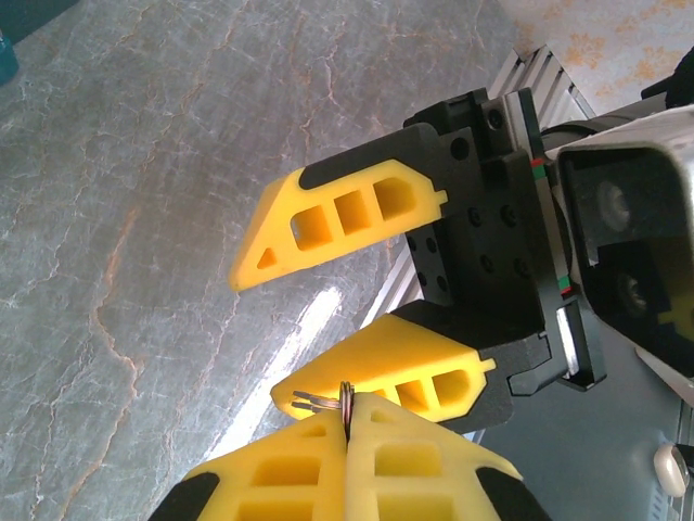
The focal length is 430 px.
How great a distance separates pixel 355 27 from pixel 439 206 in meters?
0.371

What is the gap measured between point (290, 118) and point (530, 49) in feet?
1.482

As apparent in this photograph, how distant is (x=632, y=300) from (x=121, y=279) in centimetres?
27.3

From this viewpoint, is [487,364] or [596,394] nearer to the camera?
[487,364]

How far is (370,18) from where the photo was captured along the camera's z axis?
432 millimetres

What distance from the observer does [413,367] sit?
0.123 meters

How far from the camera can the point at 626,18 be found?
1.785 feet

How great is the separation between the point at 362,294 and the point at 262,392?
0.385 ft

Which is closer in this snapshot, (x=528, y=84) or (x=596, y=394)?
(x=596, y=394)

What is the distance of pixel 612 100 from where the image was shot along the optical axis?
62.5 cm

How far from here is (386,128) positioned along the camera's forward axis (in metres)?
0.418

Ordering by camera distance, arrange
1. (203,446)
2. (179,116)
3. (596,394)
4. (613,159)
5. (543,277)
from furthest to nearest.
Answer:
(596,394) → (179,116) → (203,446) → (543,277) → (613,159)

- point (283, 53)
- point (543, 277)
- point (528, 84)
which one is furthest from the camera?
point (528, 84)

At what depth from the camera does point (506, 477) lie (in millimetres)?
59

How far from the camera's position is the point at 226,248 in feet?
1.024

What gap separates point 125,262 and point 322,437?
245 millimetres

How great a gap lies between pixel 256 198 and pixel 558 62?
0.545m

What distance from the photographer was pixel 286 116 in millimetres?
359

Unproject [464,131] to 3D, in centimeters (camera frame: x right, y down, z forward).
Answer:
(3.4, -3.5, 11.6)

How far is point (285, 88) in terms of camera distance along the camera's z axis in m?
0.363

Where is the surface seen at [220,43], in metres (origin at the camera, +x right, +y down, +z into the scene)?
(-0.096, -0.173, 0.337)

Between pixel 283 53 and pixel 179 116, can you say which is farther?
pixel 283 53

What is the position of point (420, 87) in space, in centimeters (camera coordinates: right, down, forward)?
(8.4, -18.6, 45.5)
